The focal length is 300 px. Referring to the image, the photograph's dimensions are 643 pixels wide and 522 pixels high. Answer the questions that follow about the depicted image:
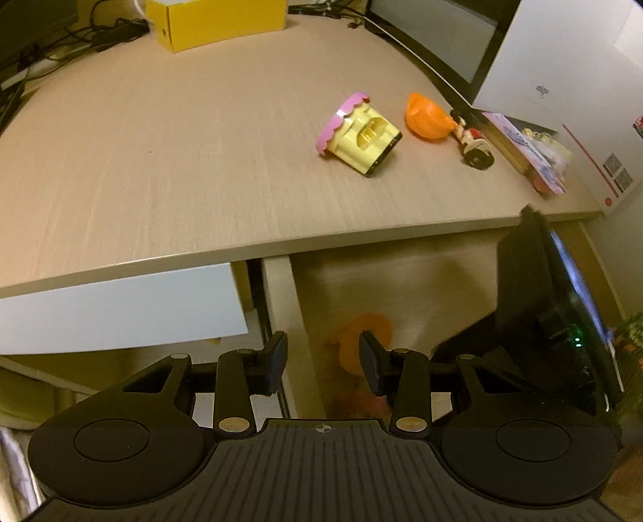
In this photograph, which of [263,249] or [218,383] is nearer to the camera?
[218,383]

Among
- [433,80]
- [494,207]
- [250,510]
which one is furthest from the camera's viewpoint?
[433,80]

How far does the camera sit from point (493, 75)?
229 mm

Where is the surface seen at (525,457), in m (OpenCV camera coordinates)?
(0.041, 0.039, 0.041)

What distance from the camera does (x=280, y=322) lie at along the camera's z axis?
6.94 inches

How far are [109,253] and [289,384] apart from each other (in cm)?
13.4

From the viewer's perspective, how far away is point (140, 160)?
0.609ft

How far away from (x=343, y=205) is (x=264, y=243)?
0.188 ft

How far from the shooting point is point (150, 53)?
291 millimetres

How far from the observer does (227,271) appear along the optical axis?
182 mm

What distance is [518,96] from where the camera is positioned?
0.254m

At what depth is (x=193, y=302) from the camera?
0.206m

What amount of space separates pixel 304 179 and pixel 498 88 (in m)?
0.250

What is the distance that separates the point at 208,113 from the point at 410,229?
0.635ft

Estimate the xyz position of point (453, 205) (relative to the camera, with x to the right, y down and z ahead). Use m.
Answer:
(0.097, -0.045, 0.208)

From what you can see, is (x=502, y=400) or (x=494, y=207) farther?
(x=494, y=207)

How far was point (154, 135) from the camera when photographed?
0.659 ft

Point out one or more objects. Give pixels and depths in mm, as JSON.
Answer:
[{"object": "yellow toy house", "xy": [361, 136], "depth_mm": 178}, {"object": "table", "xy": [160, 160], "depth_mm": 188}, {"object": "yellow cardboard box", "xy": [217, 20], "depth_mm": 286}]
